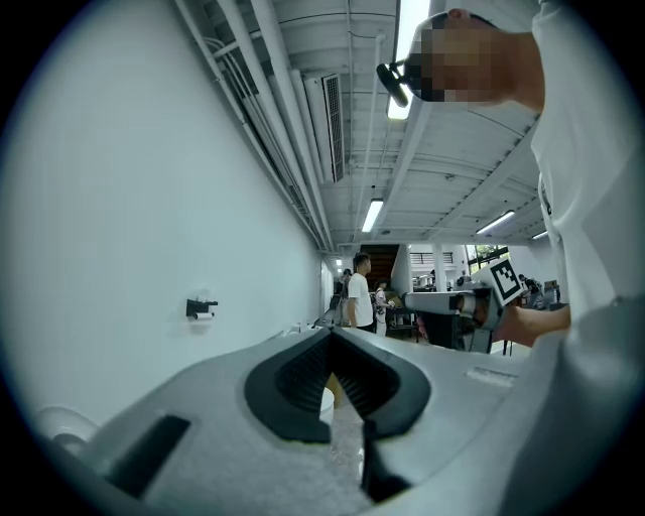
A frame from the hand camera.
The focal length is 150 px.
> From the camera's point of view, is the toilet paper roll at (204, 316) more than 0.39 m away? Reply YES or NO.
YES
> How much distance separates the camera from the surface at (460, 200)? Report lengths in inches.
Maybe 94.7 in.
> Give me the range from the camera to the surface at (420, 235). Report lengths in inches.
The camera is 156.0 in from the surface at (420, 235).
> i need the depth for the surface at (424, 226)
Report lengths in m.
Close to 3.571 m.
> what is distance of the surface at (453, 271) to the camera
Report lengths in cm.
It's 405.6 cm away.
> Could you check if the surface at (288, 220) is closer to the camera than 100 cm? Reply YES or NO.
NO
